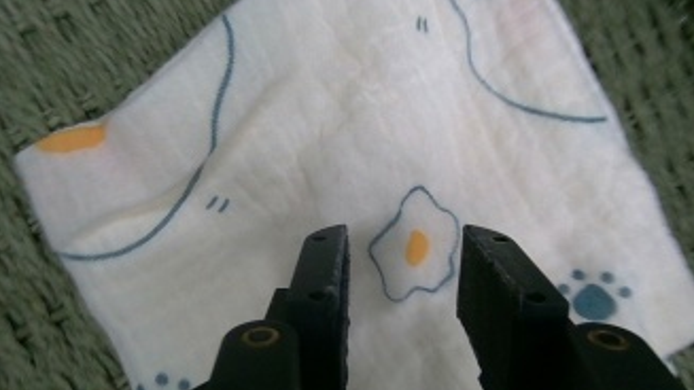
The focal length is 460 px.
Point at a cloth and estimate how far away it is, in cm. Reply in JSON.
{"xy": [385, 107], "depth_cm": 12.2}
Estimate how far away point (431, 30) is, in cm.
12.4
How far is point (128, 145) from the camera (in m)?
0.121
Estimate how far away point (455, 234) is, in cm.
13.2
